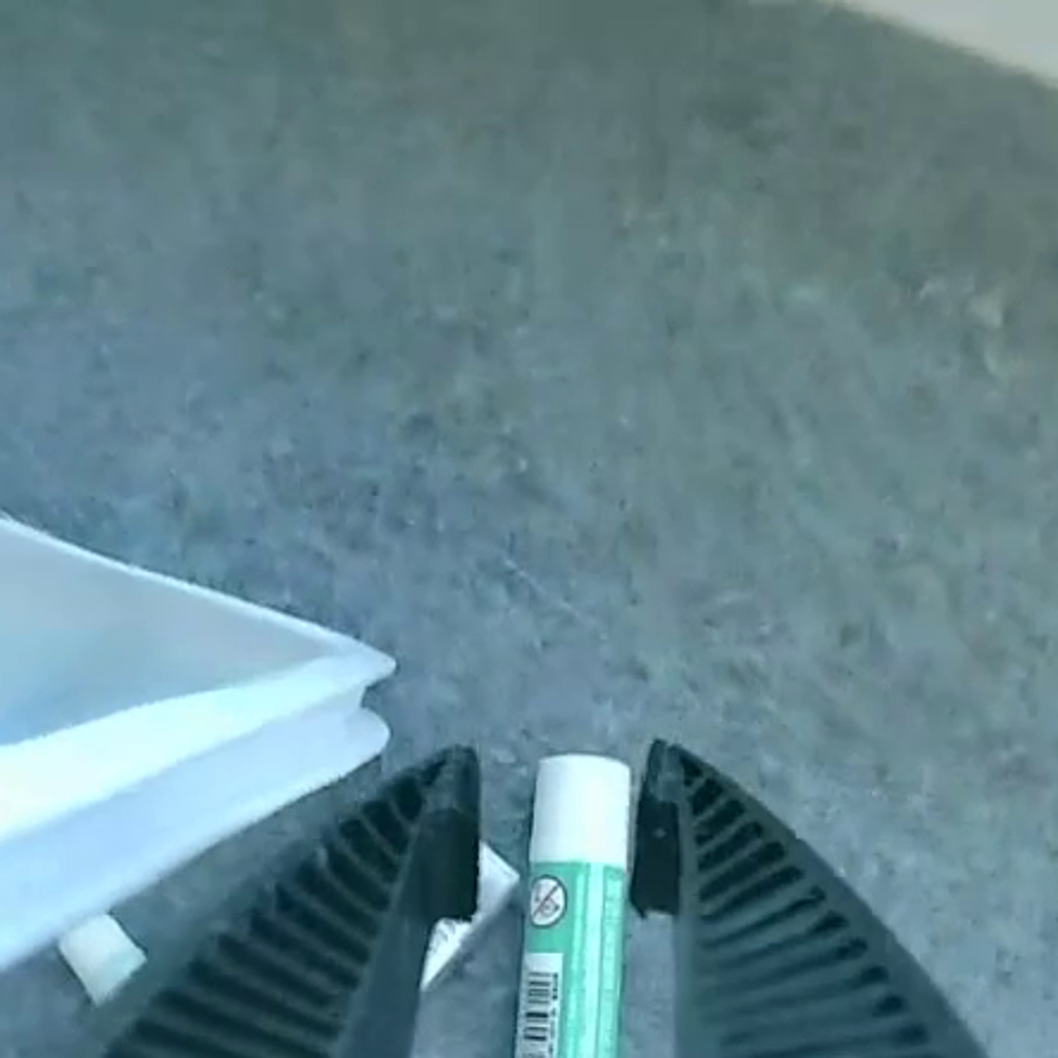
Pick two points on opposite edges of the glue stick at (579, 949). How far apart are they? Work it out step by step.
True size: about 2.0 cm
Edge pixels: (524, 947), (624, 952)
Size in pixels = sqrt((624 - 524)^2 + (952 - 947)^2) = 100 px
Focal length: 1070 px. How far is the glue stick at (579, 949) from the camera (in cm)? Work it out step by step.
Distance from the camera = focal length * true size / size in pixels = 1070 * 2.0 / 100 = 21.4 cm
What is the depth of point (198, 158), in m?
0.32
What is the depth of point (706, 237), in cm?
30.9
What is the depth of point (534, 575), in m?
0.26
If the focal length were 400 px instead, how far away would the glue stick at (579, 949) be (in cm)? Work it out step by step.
Distance from the camera = focal length * true size / size in pixels = 400 * 2.0 / 100 = 8.0 cm
